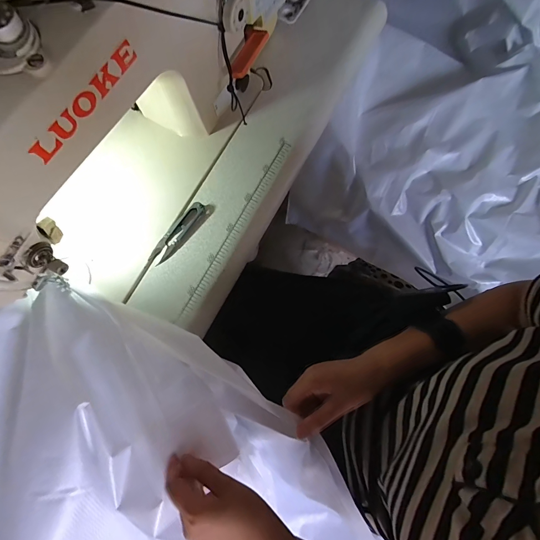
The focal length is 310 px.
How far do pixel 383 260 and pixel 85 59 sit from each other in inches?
29.28

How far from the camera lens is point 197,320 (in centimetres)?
41.9

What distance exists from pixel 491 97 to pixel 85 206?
89.4 cm

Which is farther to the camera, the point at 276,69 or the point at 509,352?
the point at 276,69

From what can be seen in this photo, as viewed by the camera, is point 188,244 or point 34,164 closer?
point 34,164

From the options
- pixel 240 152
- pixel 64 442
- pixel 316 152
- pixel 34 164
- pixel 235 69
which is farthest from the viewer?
pixel 316 152

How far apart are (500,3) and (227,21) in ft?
2.132

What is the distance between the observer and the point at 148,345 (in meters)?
0.379

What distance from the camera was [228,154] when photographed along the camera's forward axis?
0.454m

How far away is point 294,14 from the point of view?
497 millimetres

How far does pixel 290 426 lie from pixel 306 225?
604mm

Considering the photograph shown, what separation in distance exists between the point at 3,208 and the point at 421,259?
71.2cm

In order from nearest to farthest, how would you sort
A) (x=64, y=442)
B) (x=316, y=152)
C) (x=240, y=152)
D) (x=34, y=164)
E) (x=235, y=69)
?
(x=34, y=164) < (x=64, y=442) < (x=235, y=69) < (x=240, y=152) < (x=316, y=152)

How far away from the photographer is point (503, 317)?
1.255ft

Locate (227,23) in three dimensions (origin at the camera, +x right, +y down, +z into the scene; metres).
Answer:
(-0.047, -0.274, 0.337)

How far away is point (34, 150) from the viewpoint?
0.813ft

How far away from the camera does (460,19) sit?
2.230ft

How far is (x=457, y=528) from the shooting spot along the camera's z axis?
22.7 cm

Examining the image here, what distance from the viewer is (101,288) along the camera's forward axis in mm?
418

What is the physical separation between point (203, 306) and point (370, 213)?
43.1 centimetres

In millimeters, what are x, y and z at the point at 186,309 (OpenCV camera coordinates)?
(-110, 52, 413)

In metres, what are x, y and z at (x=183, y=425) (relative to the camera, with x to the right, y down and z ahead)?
(-0.102, 0.183, 0.370)

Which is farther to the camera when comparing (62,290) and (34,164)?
(62,290)
